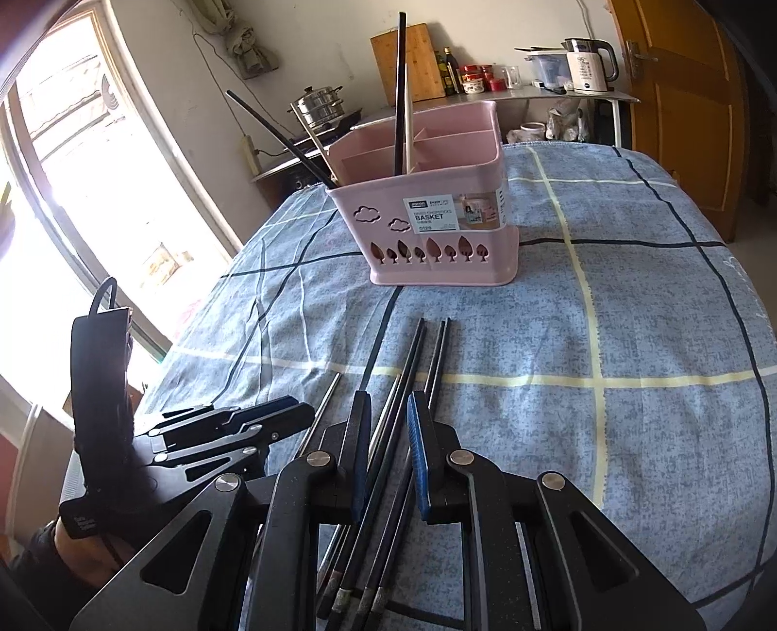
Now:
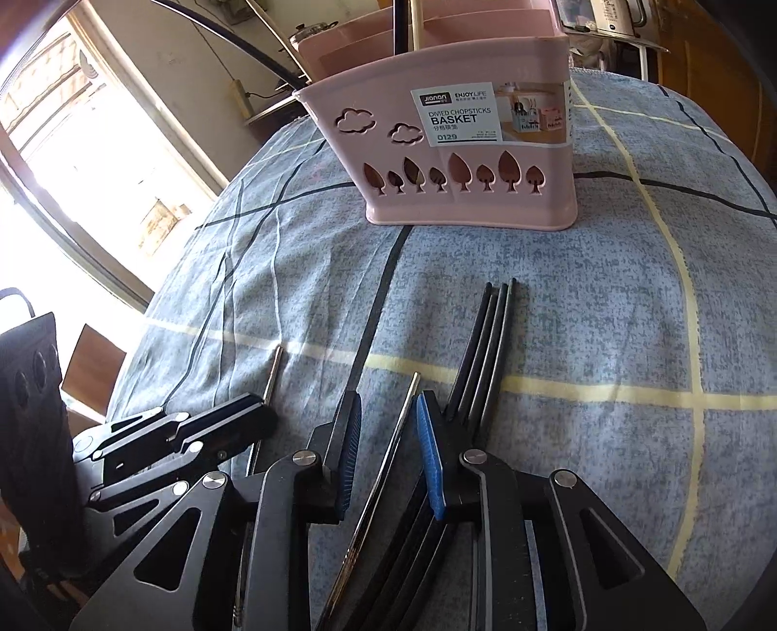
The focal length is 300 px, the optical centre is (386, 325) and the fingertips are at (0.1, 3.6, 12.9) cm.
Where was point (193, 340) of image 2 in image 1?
[231, 364]
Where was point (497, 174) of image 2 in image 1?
[458, 251]
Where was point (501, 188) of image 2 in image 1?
[461, 259]
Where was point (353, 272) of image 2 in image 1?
[362, 316]
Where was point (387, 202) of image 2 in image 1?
[385, 269]
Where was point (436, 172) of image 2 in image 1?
[419, 249]
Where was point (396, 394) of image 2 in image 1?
[392, 389]
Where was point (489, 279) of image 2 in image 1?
[451, 319]
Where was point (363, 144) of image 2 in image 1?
[372, 230]
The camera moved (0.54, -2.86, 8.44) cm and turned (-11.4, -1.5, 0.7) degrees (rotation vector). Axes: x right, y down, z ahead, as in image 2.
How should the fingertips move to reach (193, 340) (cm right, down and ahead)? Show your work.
Match in image 1: (231, 364)
Lens distortion: too large to triangulate
Estimated depth ~ 22.6 cm
Right of the camera ~ -17.2 cm
Down from the camera ~ 1.3 cm
Offset = (right, down, depth) - fingertips = (-17.2, 1.3, 22.6) - (0.1, 3.6, 12.9) = (-17.3, -2.3, 9.7) cm
Between the fingers? no
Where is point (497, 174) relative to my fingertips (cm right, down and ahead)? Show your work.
Match in image 1: (458, 251)
Lens distortion: too large to triangulate
Estimated depth ~ 13.8 cm
Right of the camera ~ 6.0 cm
Down from the camera ~ -8.1 cm
Offset = (right, down, depth) - fingertips = (6.0, -8.1, 13.8) - (0.1, 3.6, 12.9) = (5.9, -11.7, 0.9) cm
Between the fingers? no
